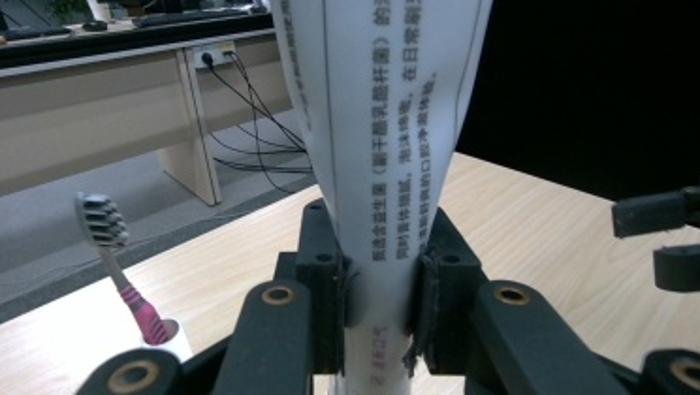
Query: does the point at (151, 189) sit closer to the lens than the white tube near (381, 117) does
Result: no
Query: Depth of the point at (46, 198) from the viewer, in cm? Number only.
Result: 214.2
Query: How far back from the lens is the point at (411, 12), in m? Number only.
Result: 0.050
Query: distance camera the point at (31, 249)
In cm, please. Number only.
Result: 184.5
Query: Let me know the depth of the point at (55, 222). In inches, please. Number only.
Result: 79.8
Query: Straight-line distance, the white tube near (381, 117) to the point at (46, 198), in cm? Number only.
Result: 265.9
